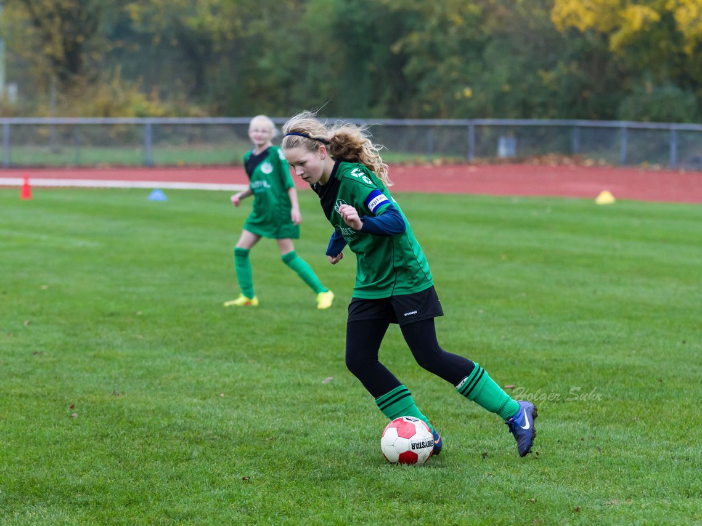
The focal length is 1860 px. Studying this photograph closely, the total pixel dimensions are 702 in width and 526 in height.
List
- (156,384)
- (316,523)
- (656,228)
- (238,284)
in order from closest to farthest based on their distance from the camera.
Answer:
(316,523) → (156,384) → (238,284) → (656,228)

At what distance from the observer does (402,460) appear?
9.45 meters

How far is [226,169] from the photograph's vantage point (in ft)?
185

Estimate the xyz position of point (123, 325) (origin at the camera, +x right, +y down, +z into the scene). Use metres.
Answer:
(-2.05, 0.56, 16.79)

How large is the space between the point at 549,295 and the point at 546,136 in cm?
4215

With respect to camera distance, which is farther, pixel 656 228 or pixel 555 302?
pixel 656 228

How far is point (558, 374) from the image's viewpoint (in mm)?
13102

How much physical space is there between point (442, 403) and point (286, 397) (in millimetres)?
1036

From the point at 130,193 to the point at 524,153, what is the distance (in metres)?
20.4

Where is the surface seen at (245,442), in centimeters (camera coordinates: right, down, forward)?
(-58, 99, 1032)

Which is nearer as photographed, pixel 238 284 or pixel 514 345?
pixel 514 345

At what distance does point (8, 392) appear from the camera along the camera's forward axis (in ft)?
40.3

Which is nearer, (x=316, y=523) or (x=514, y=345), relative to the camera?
(x=316, y=523)

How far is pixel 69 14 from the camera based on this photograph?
255 feet

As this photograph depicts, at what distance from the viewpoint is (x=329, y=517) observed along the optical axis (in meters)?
8.13

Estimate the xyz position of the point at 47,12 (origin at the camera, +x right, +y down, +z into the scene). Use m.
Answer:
(-12.50, -10.31, 76.69)

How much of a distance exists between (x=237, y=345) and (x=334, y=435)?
4790mm

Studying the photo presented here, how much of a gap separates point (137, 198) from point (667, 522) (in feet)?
112

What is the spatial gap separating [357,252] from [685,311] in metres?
8.49

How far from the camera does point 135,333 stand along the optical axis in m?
16.1

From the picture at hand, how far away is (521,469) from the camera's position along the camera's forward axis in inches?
366

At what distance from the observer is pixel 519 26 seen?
75841mm

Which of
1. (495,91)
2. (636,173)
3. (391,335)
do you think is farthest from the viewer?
(495,91)
